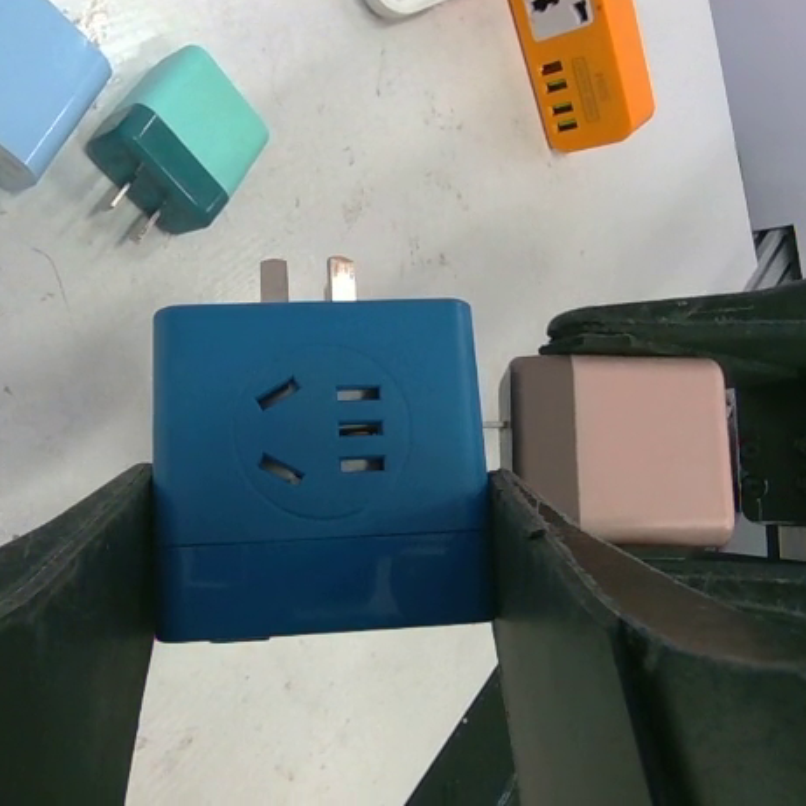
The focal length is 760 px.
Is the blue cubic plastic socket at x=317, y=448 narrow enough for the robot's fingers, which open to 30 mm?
no

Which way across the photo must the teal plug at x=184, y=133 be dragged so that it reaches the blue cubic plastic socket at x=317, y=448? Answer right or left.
right

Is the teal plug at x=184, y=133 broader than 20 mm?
yes

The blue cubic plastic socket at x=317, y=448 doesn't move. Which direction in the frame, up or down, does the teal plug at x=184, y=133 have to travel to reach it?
down

